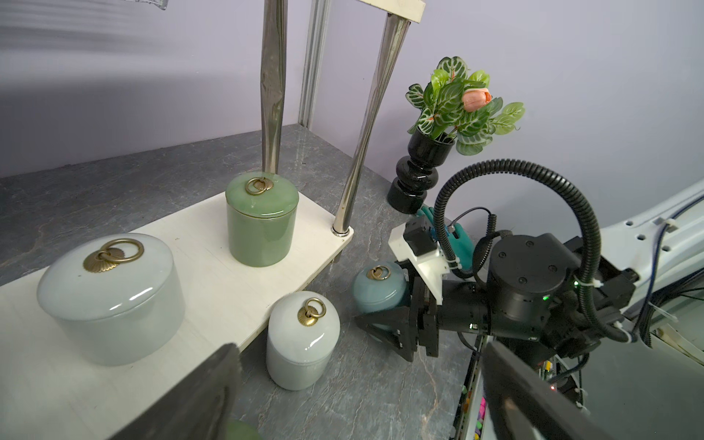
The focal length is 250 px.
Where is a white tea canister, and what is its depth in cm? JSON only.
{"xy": [108, 290], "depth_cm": 17.1}
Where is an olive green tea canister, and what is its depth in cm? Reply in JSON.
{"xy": [260, 194], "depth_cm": 27.3}
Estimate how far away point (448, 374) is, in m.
0.347
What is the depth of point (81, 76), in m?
0.417
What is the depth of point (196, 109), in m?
0.587
